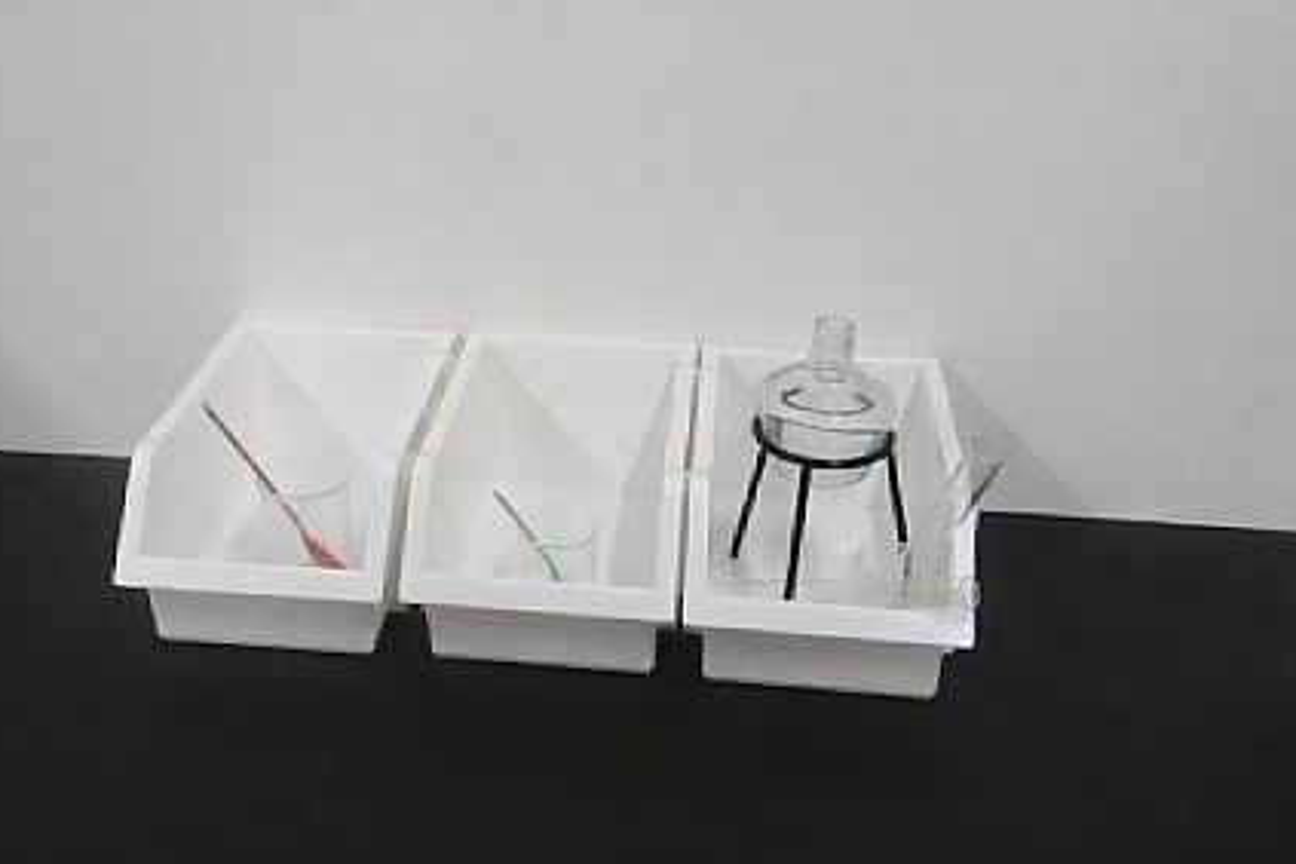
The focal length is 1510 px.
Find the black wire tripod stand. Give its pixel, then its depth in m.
(886, 442), 0.976 m
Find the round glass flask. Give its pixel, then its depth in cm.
(825, 427), 88.1 cm
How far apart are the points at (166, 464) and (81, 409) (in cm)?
23.4
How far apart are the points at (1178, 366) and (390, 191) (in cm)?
52.4
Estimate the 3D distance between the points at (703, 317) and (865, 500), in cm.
16.6
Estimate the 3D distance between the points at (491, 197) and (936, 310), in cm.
29.6
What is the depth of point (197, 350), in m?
1.05
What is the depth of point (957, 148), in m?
0.93
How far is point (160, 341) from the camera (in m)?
1.05
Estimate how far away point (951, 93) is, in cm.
91.4
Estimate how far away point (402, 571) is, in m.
0.85
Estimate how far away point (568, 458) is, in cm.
103.9
